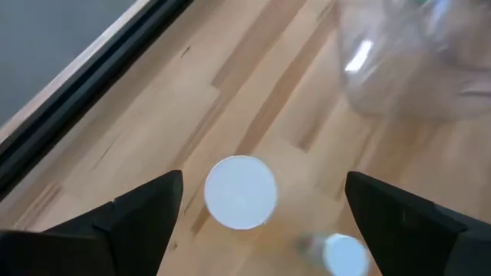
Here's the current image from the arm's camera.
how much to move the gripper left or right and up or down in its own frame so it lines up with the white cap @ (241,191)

left by 1.4 cm / down by 2.4 cm

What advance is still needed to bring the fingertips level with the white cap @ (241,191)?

3.3 cm

